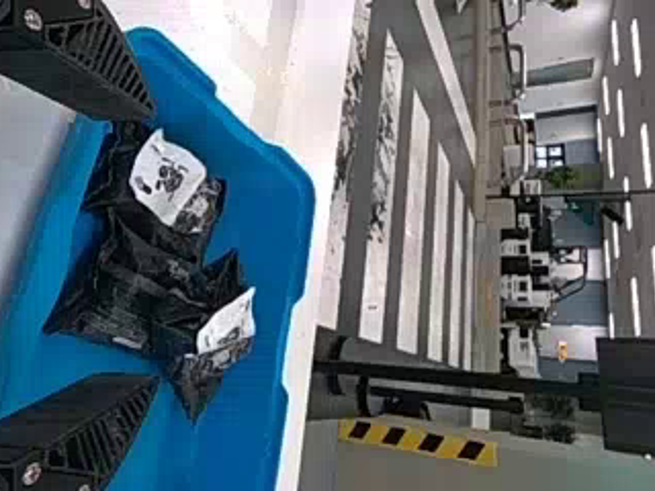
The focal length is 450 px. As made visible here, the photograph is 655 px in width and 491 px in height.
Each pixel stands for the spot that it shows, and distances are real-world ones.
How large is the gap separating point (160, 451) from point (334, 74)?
0.559 metres

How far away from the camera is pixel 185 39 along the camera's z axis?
40.1 centimetres

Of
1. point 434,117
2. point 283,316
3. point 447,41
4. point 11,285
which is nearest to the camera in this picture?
point 11,285

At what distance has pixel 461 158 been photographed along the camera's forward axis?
589.8 centimetres

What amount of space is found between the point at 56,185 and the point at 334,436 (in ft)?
7.655

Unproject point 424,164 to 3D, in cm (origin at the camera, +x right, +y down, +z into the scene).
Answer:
(90.9, -75.9, 417.4)

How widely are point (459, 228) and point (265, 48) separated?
17.940ft

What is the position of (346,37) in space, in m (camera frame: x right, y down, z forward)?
(0.032, -0.340, 0.722)

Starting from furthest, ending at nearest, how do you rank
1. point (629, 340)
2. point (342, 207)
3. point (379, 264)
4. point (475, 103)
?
point (475, 103) → point (379, 264) → point (342, 207) → point (629, 340)

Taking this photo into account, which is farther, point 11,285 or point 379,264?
point 379,264

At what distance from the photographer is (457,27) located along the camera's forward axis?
19.251 feet

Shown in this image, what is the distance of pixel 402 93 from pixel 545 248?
7.598m

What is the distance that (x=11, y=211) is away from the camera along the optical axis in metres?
0.262

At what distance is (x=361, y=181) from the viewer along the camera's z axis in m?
2.758

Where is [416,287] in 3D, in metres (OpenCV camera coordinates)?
(0.759, 0.358, 3.812)

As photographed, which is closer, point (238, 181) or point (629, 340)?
point (238, 181)

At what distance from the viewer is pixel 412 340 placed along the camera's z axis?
145.54 inches

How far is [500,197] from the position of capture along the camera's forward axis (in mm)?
7036

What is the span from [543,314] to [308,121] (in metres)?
10.457

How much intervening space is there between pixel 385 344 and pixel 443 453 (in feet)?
3.393

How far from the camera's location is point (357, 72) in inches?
107.97

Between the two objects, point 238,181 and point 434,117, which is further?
point 434,117

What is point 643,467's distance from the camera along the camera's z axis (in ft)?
6.034
